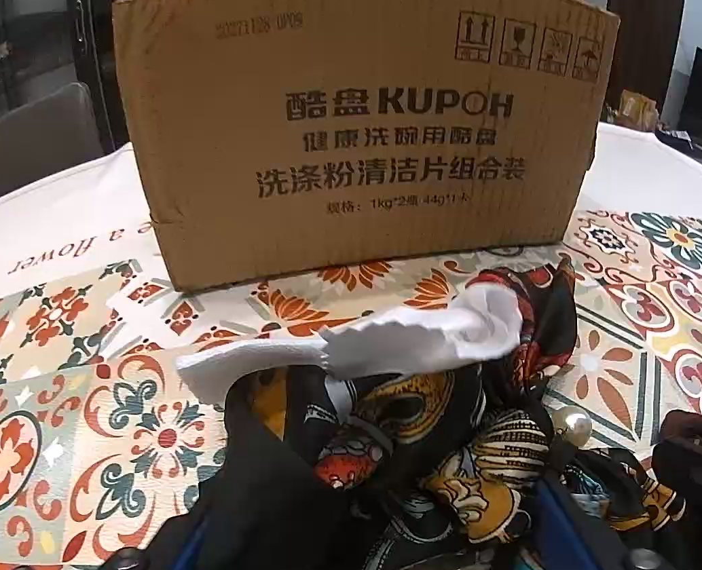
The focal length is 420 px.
**What's farther from the viewpoint: the point at 448,224 or the white cloth at 390,344?**
the point at 448,224

**The cardboard box at 362,127 — depth (inches)?**
6.7 inches

**which one is more distant the point at 679,402 or the point at 699,546**
the point at 679,402

**Distance of the point at 114,240 from the lens (inches)?**
10.5 inches

**Give me the depth of the point at 37,442. (Unit: inches)**
5.4 inches

**Camera-wise, the point at 381,74 or the point at 677,218, which is closer?**
the point at 381,74

